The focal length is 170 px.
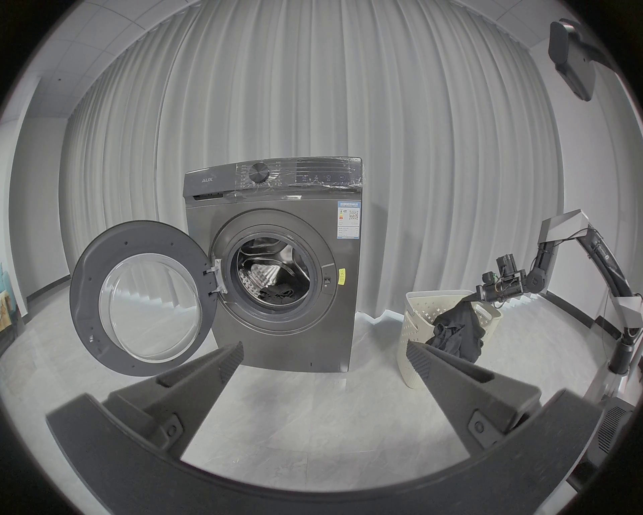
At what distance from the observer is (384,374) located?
67.1cm

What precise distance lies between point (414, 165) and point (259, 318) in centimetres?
107.3

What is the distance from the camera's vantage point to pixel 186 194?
0.48 metres

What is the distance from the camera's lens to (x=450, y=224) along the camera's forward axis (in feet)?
2.84

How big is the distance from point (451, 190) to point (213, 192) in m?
1.16

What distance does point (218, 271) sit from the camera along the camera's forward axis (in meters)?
0.57

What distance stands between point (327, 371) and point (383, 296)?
57.8 centimetres

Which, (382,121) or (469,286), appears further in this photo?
(469,286)

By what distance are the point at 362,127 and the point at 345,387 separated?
1.27m

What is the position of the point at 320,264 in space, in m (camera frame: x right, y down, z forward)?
(-0.002, 0.025, 0.549)

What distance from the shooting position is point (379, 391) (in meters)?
0.59

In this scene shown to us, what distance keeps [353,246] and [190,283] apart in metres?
0.50

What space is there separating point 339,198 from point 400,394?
2.579 feet

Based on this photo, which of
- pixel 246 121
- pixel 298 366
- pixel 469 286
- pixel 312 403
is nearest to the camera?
pixel 312 403

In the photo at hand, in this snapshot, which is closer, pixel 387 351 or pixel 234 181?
pixel 234 181

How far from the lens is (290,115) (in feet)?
2.72

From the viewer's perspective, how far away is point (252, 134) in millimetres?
837

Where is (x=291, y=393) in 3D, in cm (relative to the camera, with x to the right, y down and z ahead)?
(-12.4, 55.9, 59.5)

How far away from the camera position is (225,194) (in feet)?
1.58

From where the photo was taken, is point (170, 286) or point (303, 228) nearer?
point (303, 228)

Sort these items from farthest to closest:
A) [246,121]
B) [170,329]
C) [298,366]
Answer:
[246,121] > [298,366] > [170,329]

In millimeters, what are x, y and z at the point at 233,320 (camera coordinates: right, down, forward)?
(-346, 250, 618)

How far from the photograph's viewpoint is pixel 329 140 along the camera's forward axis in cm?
85.1
